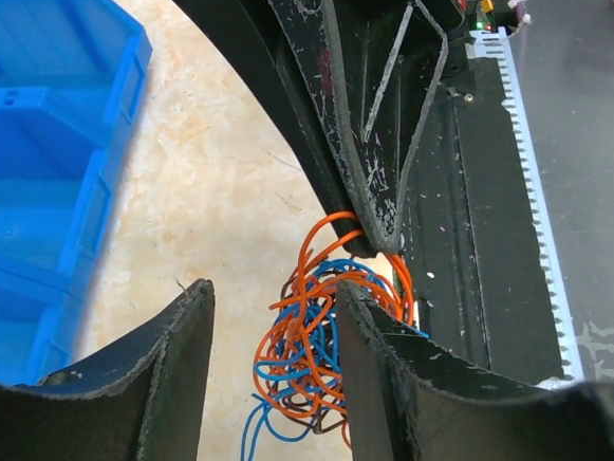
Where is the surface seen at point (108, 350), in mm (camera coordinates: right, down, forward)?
(-39, 24, 87)

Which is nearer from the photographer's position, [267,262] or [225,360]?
[225,360]

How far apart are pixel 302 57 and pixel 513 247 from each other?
33.2cm

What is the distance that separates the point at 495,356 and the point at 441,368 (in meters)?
0.315

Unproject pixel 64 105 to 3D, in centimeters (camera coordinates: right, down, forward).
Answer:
(-21.2, -11.0, 38.4)

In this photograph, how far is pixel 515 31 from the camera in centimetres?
51.8

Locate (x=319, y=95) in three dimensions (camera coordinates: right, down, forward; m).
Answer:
(0.003, -0.038, 0.130)

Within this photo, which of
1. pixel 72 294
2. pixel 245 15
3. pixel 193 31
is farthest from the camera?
pixel 193 31

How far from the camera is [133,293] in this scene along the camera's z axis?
40.4cm

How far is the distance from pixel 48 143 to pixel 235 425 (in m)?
0.302

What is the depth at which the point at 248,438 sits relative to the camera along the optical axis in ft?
1.136

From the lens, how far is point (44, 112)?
368 millimetres

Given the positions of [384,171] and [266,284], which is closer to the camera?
[384,171]

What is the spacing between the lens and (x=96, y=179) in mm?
397

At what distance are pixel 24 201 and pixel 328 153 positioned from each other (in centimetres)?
43.4

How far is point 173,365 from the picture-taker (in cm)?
8.5

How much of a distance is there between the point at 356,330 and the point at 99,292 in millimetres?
364

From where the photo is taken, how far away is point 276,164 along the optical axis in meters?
0.460

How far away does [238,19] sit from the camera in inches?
5.07

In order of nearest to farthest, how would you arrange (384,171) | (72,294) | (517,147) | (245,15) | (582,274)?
(245,15) < (384,171) < (72,294) < (582,274) < (517,147)

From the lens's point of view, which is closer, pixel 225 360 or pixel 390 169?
pixel 390 169

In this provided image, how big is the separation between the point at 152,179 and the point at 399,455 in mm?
435

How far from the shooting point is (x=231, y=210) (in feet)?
1.437
